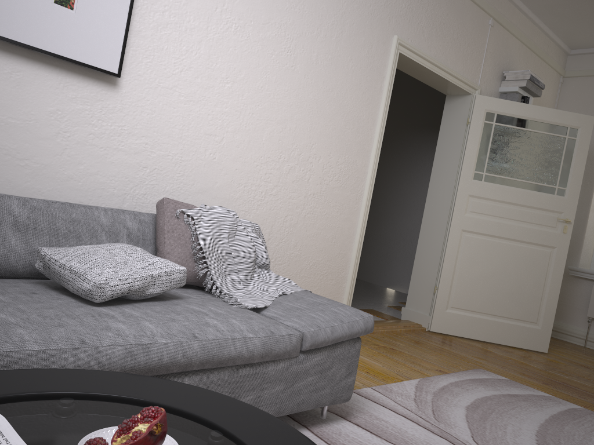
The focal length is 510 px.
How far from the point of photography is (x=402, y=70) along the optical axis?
4.30 m

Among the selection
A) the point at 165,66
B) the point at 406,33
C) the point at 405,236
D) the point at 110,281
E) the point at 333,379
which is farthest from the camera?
the point at 405,236

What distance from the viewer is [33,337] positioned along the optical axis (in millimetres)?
1362

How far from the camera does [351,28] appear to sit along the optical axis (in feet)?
11.4

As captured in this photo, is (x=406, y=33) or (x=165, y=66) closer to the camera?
(x=165, y=66)

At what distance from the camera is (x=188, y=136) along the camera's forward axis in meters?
2.78

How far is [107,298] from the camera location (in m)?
1.71

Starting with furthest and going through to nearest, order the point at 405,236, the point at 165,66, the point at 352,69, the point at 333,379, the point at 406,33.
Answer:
the point at 405,236 > the point at 406,33 > the point at 352,69 > the point at 165,66 > the point at 333,379

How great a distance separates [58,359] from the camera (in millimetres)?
1345

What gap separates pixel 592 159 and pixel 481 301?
226 centimetres

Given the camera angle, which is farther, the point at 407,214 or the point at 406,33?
the point at 407,214

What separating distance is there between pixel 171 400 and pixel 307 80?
8.34ft

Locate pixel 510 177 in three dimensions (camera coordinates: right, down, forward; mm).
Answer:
(1727, -412, 4595)

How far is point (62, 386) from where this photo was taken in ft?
3.54

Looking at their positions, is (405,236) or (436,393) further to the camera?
(405,236)

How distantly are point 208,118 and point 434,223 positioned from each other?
2.61 meters

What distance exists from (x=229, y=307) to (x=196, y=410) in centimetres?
95

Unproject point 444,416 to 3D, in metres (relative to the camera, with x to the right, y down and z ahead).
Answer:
(0.63, 0.96, 2.55)

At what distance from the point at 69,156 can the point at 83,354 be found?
1.30 metres

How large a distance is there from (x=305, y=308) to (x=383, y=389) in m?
0.89

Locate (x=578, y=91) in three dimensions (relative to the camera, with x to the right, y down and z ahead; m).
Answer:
(2.92, -1.48, 5.75)

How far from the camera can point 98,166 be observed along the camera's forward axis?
2.48 metres

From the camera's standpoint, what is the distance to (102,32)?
2.34 m
